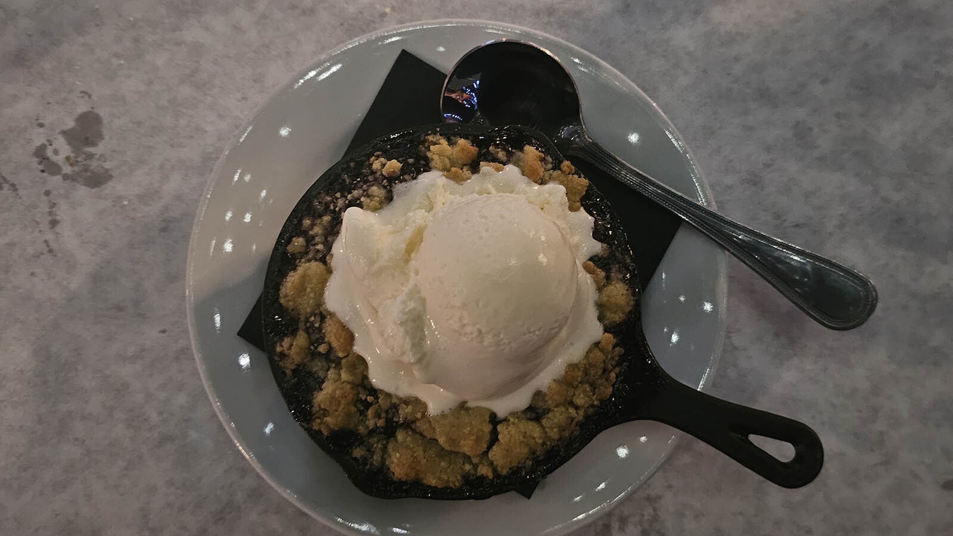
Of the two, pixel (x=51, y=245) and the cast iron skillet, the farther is pixel (x=51, y=245).
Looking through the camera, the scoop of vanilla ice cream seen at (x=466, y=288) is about 19.7 cm away.
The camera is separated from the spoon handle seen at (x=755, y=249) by 25.1 cm.
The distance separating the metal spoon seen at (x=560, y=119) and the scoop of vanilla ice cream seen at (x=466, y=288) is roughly 9.9 cm.
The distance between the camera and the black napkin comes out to 26.7 cm.
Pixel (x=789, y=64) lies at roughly 29.7 cm from the camera.
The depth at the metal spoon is 26.2 cm.
